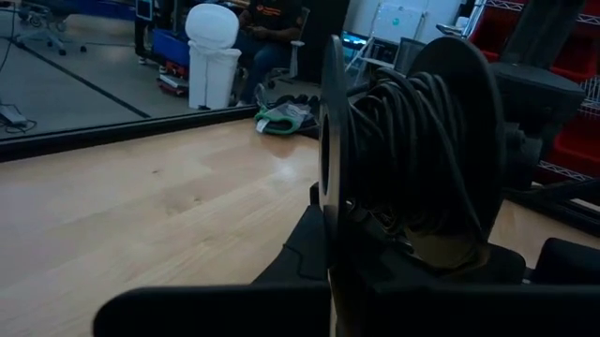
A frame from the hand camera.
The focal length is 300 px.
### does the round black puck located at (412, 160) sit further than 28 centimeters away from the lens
No.

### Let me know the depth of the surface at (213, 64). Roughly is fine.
I'd say 262 centimeters.

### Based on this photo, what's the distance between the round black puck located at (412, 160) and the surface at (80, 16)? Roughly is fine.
Roughly 495 centimeters in a straight line.

